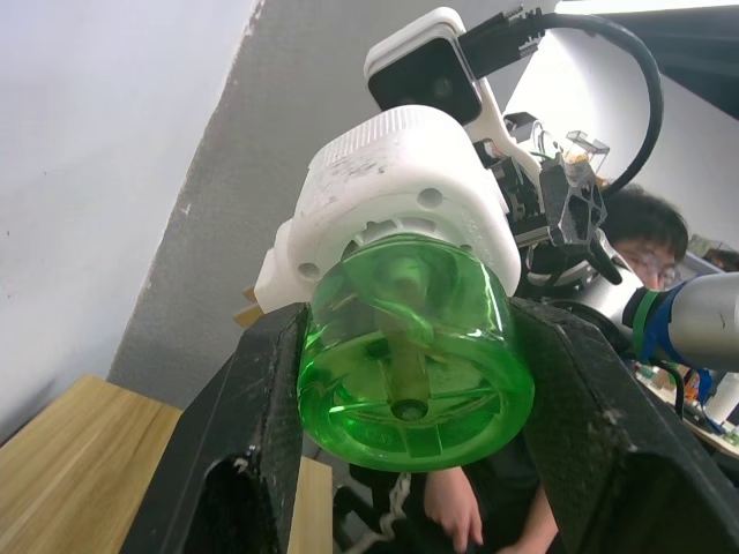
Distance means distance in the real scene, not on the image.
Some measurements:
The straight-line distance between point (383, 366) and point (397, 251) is 2.4 cm.
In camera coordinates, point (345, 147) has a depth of 11.4 cm.
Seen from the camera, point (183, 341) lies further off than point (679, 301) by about 38.0 cm.
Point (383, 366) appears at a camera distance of 7.8 cm.
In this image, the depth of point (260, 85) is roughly 58.7 cm.
